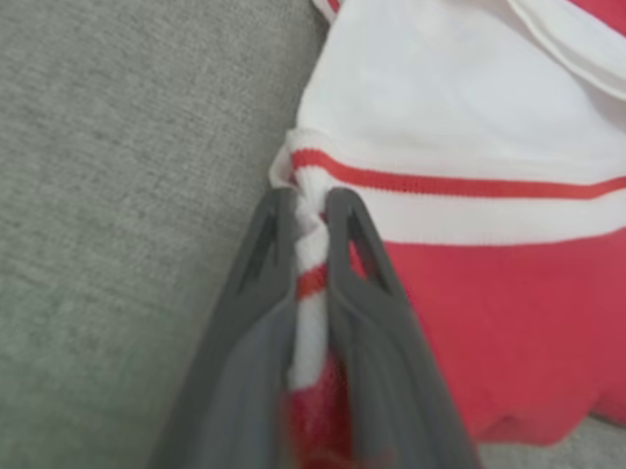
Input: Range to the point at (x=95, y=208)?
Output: 10.2 cm
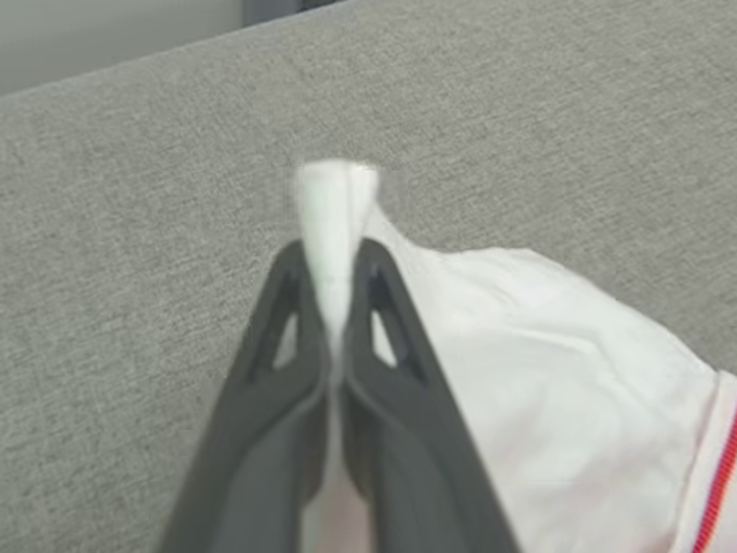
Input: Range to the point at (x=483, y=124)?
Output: 24.6 cm
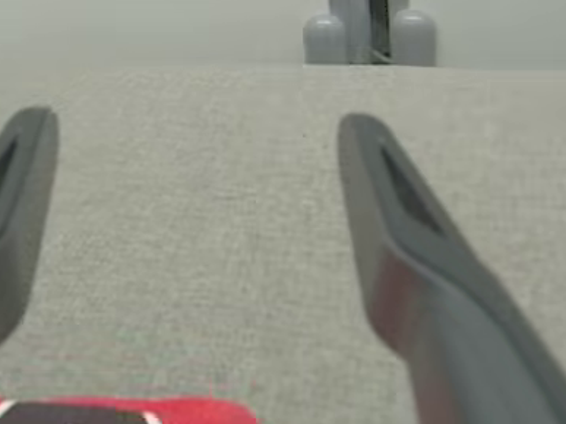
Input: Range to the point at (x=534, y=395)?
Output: 6.9 cm
